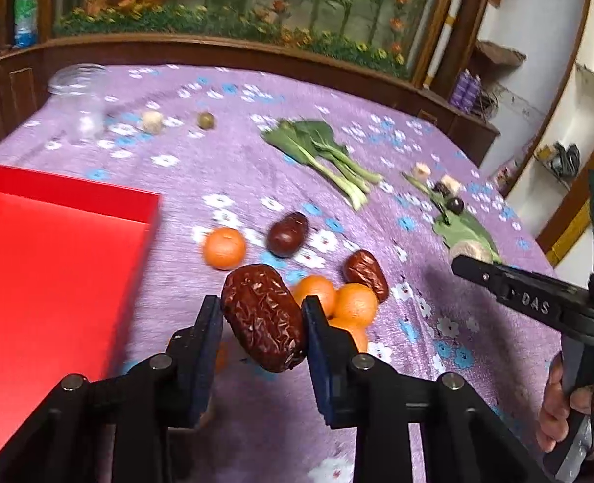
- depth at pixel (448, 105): 52in.
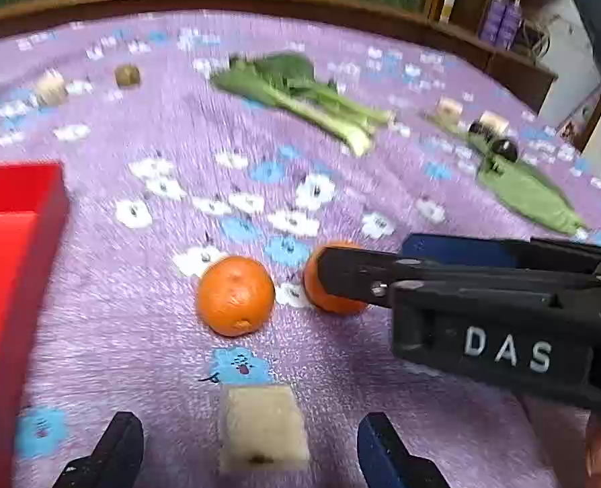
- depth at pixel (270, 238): 9in.
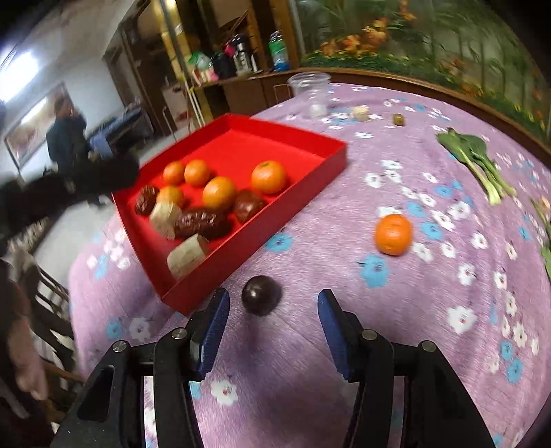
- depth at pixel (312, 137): 9in.
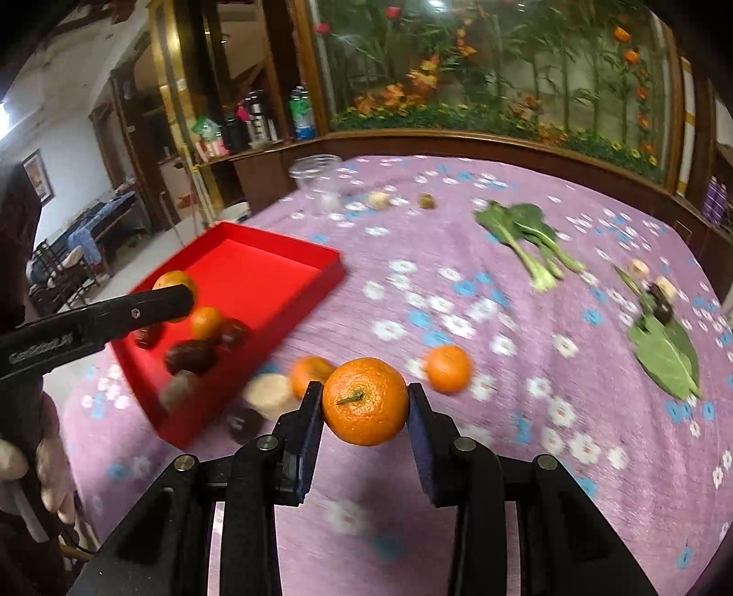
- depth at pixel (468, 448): 3in.
